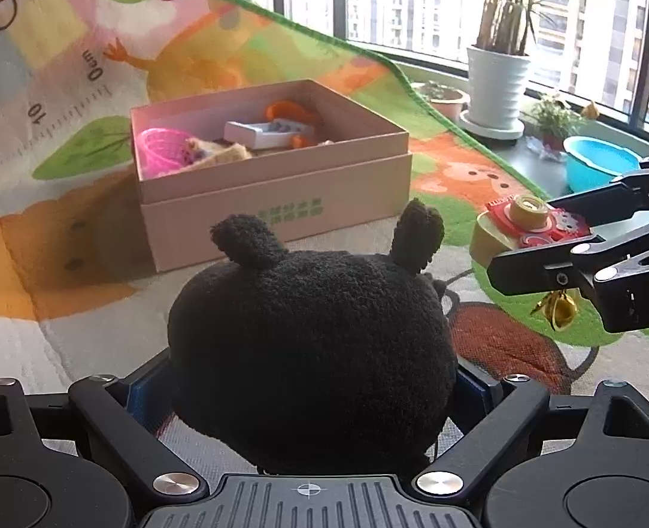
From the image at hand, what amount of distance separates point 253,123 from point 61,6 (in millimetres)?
348

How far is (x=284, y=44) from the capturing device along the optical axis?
585 mm

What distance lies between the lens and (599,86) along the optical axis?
1789 mm

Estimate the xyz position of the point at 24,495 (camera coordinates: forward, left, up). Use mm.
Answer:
(50, 45, -36)

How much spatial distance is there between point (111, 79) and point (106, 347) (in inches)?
17.47

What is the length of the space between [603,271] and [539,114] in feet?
6.550

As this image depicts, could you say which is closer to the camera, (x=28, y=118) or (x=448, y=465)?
(x=448, y=465)

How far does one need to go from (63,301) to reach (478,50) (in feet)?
6.269

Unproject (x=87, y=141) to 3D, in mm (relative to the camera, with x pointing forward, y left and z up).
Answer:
(503, 304, 155)

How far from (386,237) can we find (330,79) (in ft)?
1.182

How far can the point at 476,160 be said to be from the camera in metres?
0.441

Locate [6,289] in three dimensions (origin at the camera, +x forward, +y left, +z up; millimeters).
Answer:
(267, 231, -21)

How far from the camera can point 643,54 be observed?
1.466 m

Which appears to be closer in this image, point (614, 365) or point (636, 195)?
point (636, 195)

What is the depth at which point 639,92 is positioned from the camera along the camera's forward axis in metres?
1.565

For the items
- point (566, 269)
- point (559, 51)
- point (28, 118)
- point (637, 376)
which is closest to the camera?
point (566, 269)

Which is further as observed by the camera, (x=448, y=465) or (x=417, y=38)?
(x=417, y=38)

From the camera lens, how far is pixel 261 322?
10.1cm

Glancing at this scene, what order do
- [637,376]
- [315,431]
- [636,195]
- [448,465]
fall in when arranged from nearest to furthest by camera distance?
[448,465] → [315,431] → [636,195] → [637,376]

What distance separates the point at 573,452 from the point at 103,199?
0.412 m

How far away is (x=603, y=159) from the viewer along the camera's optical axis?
1.511 metres

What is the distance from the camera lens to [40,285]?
27.7 centimetres

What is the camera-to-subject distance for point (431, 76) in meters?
2.281
